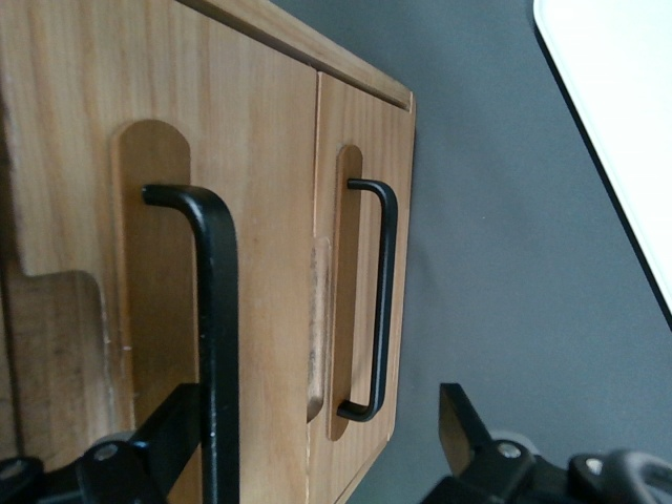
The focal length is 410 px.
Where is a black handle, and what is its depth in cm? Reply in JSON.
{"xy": [206, 212], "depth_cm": 12.3}
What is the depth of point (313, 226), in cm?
23.5
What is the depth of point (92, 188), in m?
0.120
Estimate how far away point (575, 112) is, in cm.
30.8
